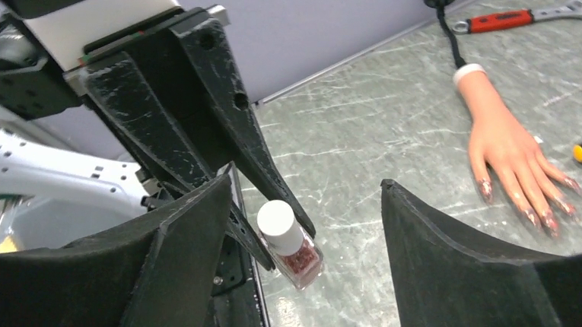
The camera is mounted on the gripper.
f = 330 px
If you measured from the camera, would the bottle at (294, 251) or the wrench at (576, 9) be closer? the bottle
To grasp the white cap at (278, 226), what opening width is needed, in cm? approx. 1.4cm
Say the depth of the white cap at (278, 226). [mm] approx. 137mm
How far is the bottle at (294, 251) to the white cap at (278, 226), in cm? approx. 2.5cm
